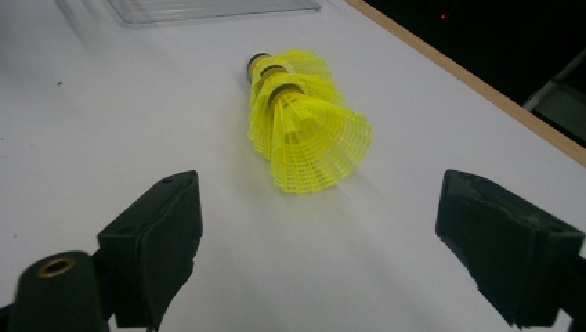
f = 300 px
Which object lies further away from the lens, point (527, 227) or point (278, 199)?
Point (278, 199)

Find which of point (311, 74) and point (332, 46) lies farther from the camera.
Point (332, 46)

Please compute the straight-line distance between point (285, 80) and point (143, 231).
Roughly 0.151 m

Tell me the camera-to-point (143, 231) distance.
Roughly 0.062 m

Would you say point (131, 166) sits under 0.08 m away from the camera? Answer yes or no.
No

